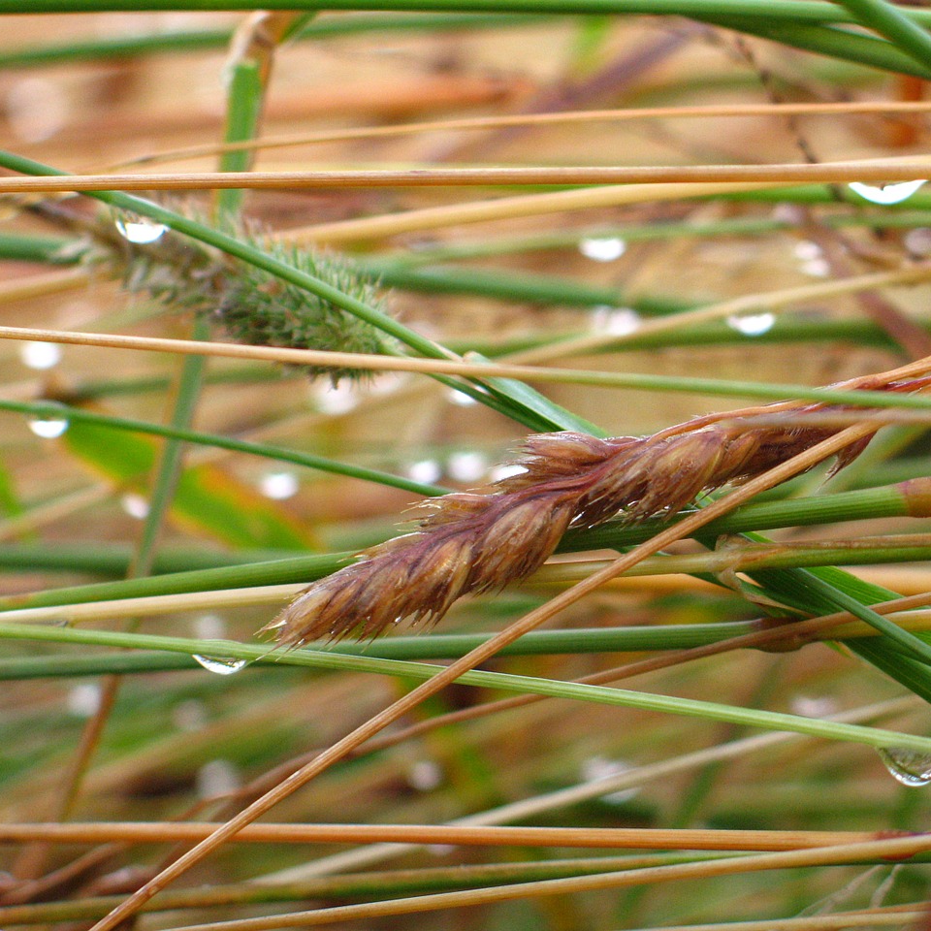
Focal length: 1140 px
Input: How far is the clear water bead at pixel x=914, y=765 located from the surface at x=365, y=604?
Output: 0.037 m
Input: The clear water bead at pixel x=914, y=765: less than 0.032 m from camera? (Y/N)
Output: N
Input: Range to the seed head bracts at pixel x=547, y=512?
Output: 0.058 m
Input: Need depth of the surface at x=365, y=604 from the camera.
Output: 0.056 m
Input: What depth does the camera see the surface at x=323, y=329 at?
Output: 0.068 m
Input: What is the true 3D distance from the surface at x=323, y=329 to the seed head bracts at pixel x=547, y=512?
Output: 0.020 m
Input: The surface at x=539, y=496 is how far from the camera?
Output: 0.058 m
